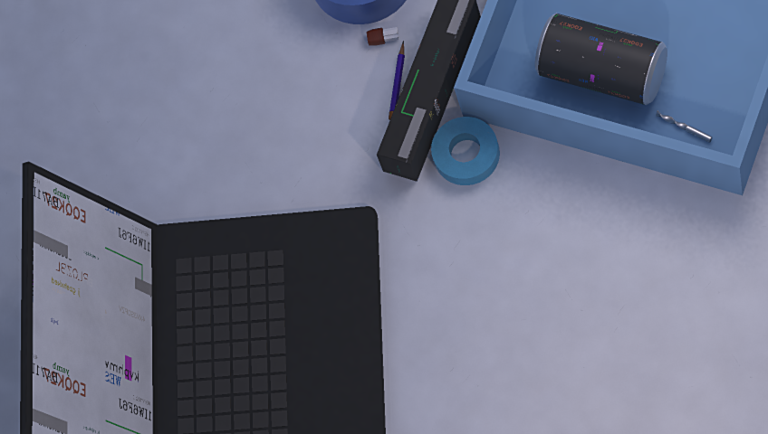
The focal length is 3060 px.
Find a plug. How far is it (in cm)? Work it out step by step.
Pixel: (381, 35)
Opposite edges: (367, 38), (397, 33)
Apparent span = √((397 - 367)² + (38 - 33)²) = 30 px
Physical span ≈ 3.2 cm
Depth = focal length × physical span / apparent span = 3060 × 3.2 / 30 = 326.4 cm
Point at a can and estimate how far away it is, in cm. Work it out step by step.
Pixel: (600, 59)
Opposite edges: (539, 42), (662, 75)
Apparent span = √((662 - 539)² + (75 - 42)²) = 127 px
Physical span ≈ 12.9 cm
Depth = focal length × physical span / apparent span = 3060 × 12.9 / 127 = 310.8 cm
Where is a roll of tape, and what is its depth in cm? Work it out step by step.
Pixel: (457, 135)
Opposite edges: (454, 118), (476, 183)
Apparent span = √((476 - 454)² + (183 - 118)²) = 69 px
Physical span ≈ 7.2 cm
Depth = focal length × physical span / apparent span = 3060 × 7.2 / 69 = 319.3 cm
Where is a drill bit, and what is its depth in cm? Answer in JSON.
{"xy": [686, 127], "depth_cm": 308.9}
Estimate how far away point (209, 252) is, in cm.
311.4
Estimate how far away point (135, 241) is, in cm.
309.4
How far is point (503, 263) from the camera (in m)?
3.08
